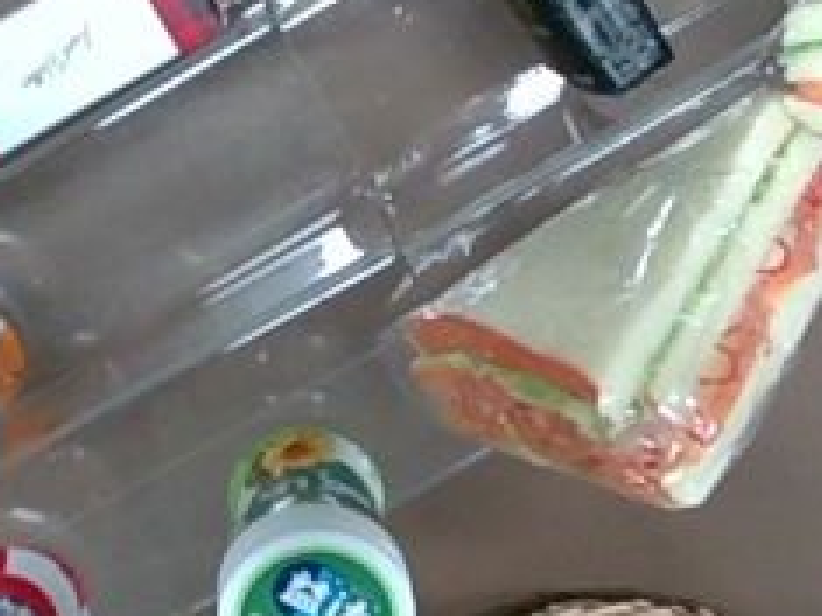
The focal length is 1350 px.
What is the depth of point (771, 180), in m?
0.399
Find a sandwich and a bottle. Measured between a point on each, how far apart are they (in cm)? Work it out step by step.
Sandwich: at (613, 355), depth ≈ 33.8 cm
Bottle: at (316, 593), depth ≈ 36.7 cm
Difference in the image plane ≈ 10.0 cm
Depth difference = 36.7 - 33.8 = 2.9 cm
Distance = sqrt(difference in the image plane^2 + depth difference^2) = sqrt(10.0^2 + 2.9^2) = 10.4 cm
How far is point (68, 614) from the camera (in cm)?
43.0
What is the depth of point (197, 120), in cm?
56.7
